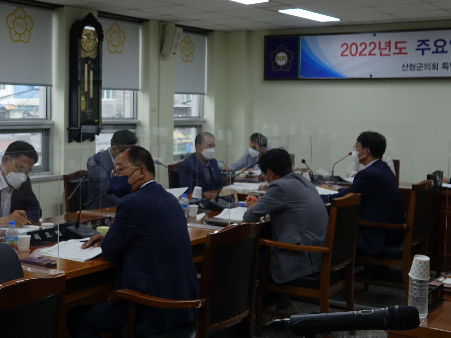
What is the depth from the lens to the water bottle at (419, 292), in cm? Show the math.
Edge pixels: (424, 255), (422, 322)
Real size parallel to the image plane ≈ 21.9 cm
Size in the image = sqrt((424 - 422)^2 + (322 - 255)^2) = 67 px
Focal length ≈ 700 px
Distance = focal length * real size / size in the image = 700 * 21.9 / 67 = 228.8 cm
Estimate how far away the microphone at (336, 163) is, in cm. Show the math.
Edge pixels: (348, 151), (330, 180)
Real size parallel to the image plane ≈ 28.5 cm
Size in the image = sqrt((348 - 330)^2 + (180 - 151)^2) = 34 px
Distance = focal length * real size / size in the image = 700 * 28.5 / 34 = 586.8 cm
